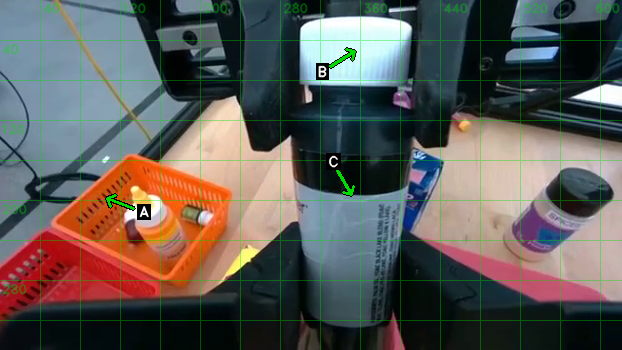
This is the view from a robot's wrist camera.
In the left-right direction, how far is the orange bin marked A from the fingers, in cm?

left by 25.0

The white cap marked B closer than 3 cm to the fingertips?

no

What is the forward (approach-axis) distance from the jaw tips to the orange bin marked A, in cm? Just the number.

23.4

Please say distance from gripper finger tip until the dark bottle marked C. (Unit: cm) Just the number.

4.0

